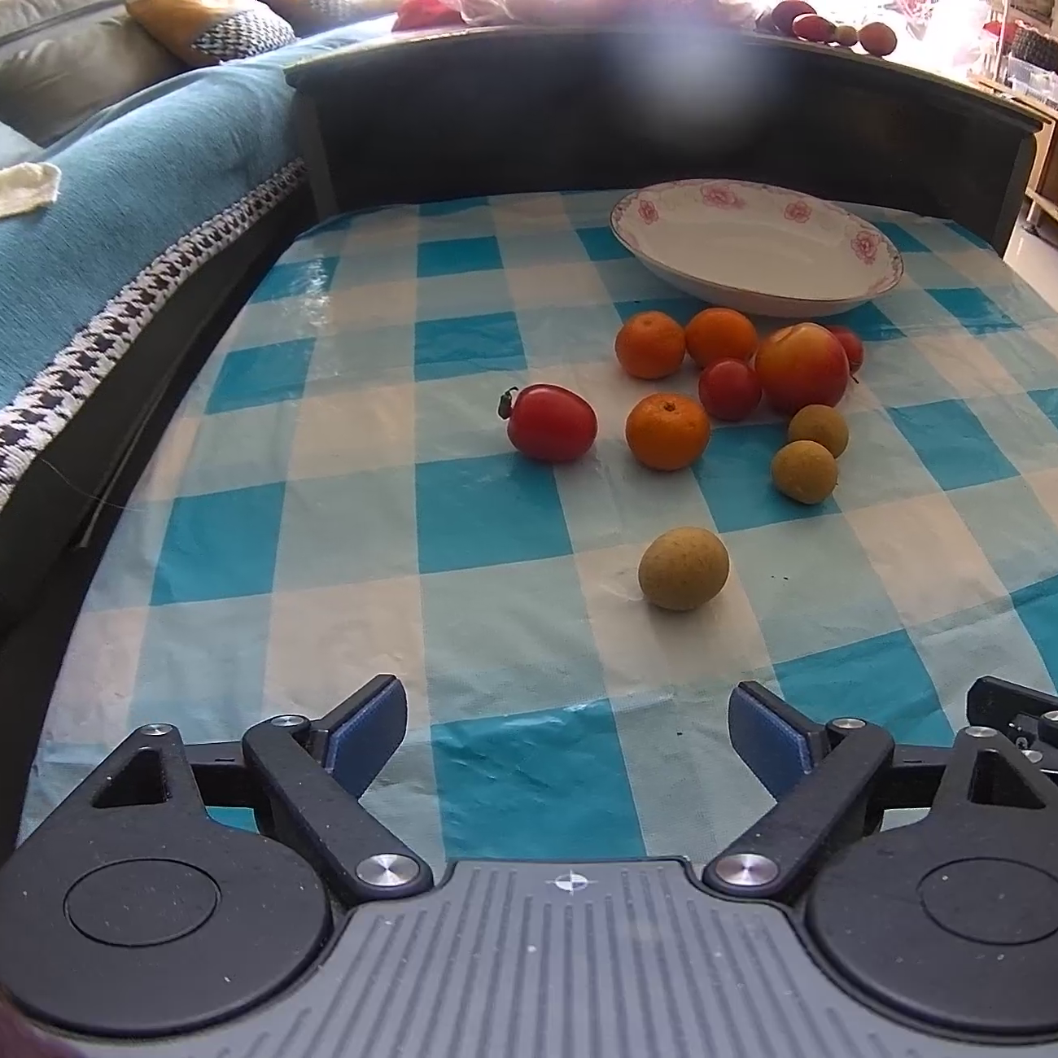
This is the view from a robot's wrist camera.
With the camera looking straight north, which compass direction, east or west, leads from the red tomato at (553,424) toward the large red-orange fruit at (802,366)? East
Suppose the white floral plate at (755,244) gets flicked horizontally so it leaves the picture as soon as possible. Does it go left or right? Right
If you rotated this photo by 180 degrees, would the lone tan round fruit at (684,568) be the lower of the two, compared with the large red-orange fruit at (802,366)? No
